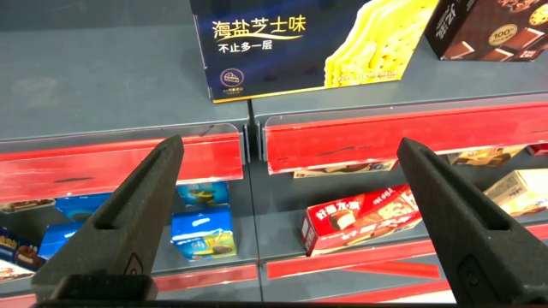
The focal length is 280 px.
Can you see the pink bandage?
No
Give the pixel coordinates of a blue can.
This photo doesn't show any blue can.
